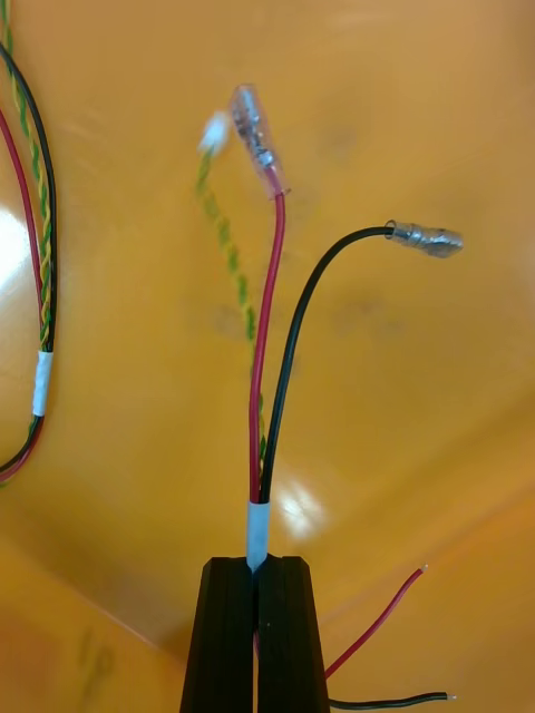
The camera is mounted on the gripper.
Input: please estimate depth for pixel (98, 577)
Use a full sentence.
Output: The camera is separated from pixel (98, 577) by 0.188 meters.
Input: please estimate depth for pixel (28, 443)
Use a full sentence.
Output: The camera is separated from pixel (28, 443) by 0.158 meters.
Input: please estimate depth for pixel (192, 135)
Use a full sentence.
Output: The camera is separated from pixel (192, 135) by 0.129 meters.
Input: please estimate depth for pixel (287, 423)
Use a full sentence.
Output: The camera is separated from pixel (287, 423) by 0.165 meters.
Input: please estimate depth for pixel (47, 205)
Use a full sentence.
Output: The camera is separated from pixel (47, 205) by 0.131 meters.
Input: please estimate depth for pixel (32, 524)
Use a full sentence.
Output: The camera is separated from pixel (32, 524) by 0.175 meters.
